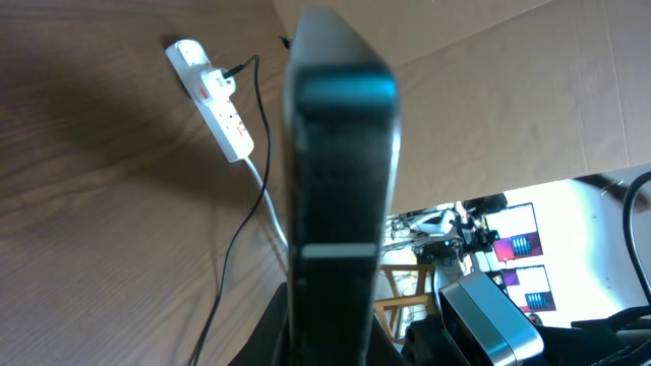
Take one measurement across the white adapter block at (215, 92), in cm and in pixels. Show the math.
Actual span ≈ 20.3 cm
Edge pixels: (184, 39), (250, 152)
Span in pixels = √((250 - 184)² + (152 - 39)²) = 131 px
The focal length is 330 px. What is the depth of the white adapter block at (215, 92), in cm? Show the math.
Distance from the camera = focal length · actual span / span in pixels = 330 · 20.3 / 131 = 51.1 cm
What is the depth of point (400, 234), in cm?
356.4
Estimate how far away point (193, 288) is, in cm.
45.2
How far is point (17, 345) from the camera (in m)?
0.288
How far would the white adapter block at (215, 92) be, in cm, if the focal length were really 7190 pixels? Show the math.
Distance from the camera = focal length · actual span / span in pixels = 7190 · 20.3 / 131 = 1114.2 cm
